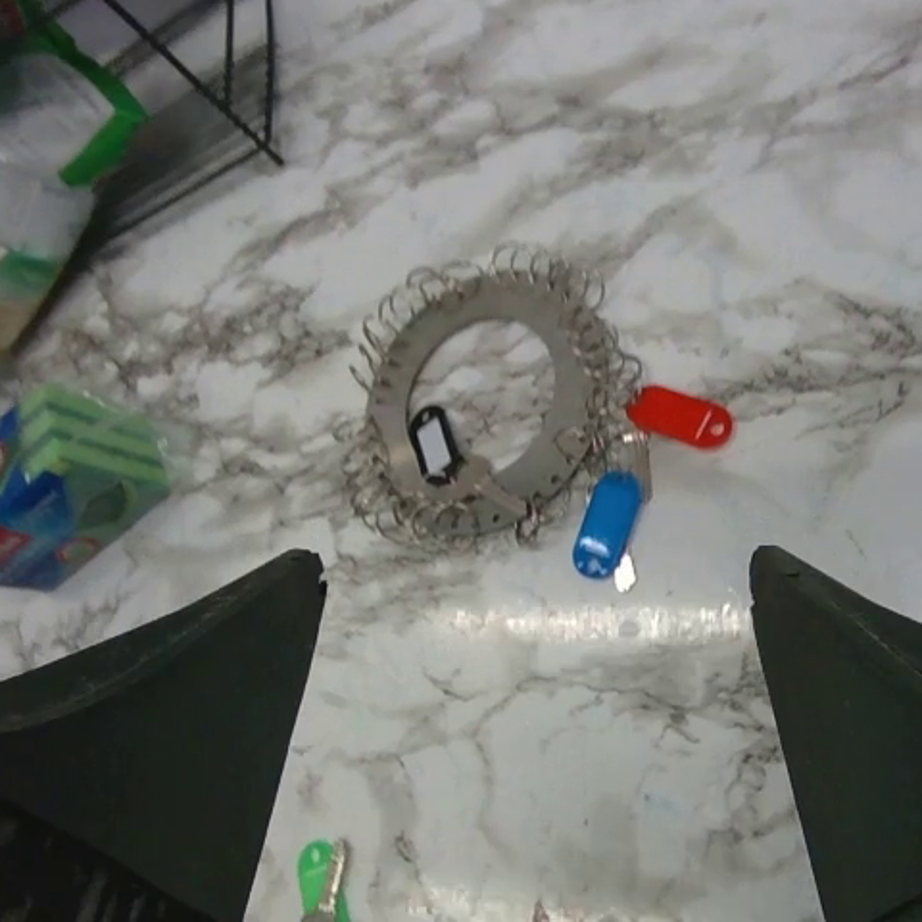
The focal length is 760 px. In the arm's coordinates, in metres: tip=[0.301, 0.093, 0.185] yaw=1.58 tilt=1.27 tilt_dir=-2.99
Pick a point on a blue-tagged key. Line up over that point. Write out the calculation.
Blue-tagged key: pixel (609, 517)
Spot straight below the gripper: (733, 654)
Gap right in the picture ≈ -0.045 m
Gap up in the picture ≈ 0.059 m
Picture right, in the arm's axes = (cos(yaw), sin(yaw)) = (cos(1.58), sin(1.58)) = (-0.009, 1.000)
Picture up, in the arm's axes = (-sin(yaw), cos(yaw)) = (-1.000, -0.009)
Move = gap right × picture right + gap up × picture up = -0.045 × (-0.009, 1.000) + 0.059 × (-1.000, -0.009) = (-0.059, -0.046) m
New position = tip + move = (0.301, 0.093) + (-0.059, -0.046) = (0.242, 0.047) m
Length of the move = √((-0.059)² + (-0.046)²) = 0.075 m
Lined up before moving (within 0.02 m)? 0.075 ≥ 0.02, so no
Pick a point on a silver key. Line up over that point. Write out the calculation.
Silver key: pixel (337, 855)
Spot straight below the gripper: (733, 654)
Gap right in the picture ≈ -0.188 m
Gap up in the picture ≈ -0.078 m
Picture right, in the arm's axes = (cos(yaw), sin(yaw)) = (cos(1.58), sin(1.58)) = (-0.009, 1.000)
Picture up, in the arm's axes = (-sin(yaw), cos(yaw)) = (-1.000, -0.009)
Move = gap right × picture right + gap up × picture up = -0.188 × (-0.009, 1.000) + (-0.078) × (-1.000, -0.009) = (0.080, -0.187) m
New position = tip + move = (0.301, 0.093) + (0.080, -0.187) = (0.381, -0.094) m
Length of the move = √(0.080² + (-0.187)²) = 0.203 m
Lined up before moving (within 0.02 m)? 0.203 ≥ 0.02, so no
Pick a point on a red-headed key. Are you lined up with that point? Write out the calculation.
Red-headed key: pixel (669, 413)
Spot straight below the gripper: (733, 654)
Gap right in the picture ≈ -0.016 m
Gap up in the picture ≈ 0.102 m
Picture right, in the arm's axes = (cos(yaw), sin(yaw)) = (cos(1.58), sin(1.58)) = (-0.009, 1.000)
Picture up, in the arm's axes = (-sin(yaw), cos(yaw)) = (-1.000, -0.009)
Move = gap right × picture right + gap up × picture up = -0.016 × (-0.009, 1.000) + 0.102 × (-1.000, -0.009) = (-0.102, -0.017) m
New position = tip + move = (0.301, 0.093) + (-0.102, -0.017) = (0.199, 0.076) m
Length of the move = √((-0.102)² + (-0.017)²) = 0.103 m
Lined up (within 0.02 m)? 0.103 ≥ 0.02, so no
